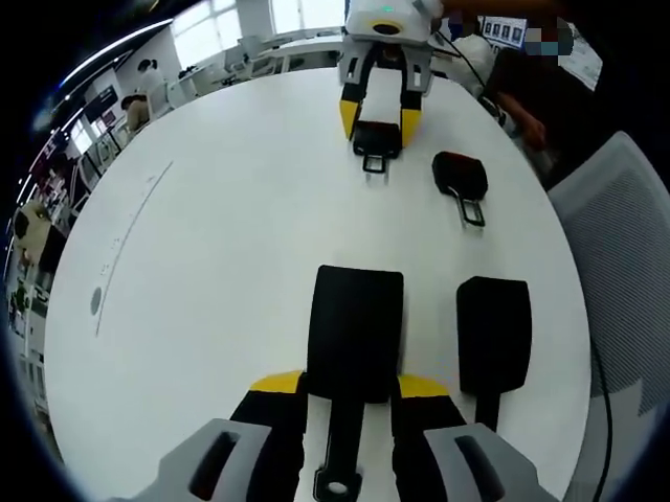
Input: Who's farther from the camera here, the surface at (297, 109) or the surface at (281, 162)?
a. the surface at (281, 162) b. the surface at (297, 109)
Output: b
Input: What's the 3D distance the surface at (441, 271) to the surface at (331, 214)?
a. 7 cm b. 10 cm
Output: b
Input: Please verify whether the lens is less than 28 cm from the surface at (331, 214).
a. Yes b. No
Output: a
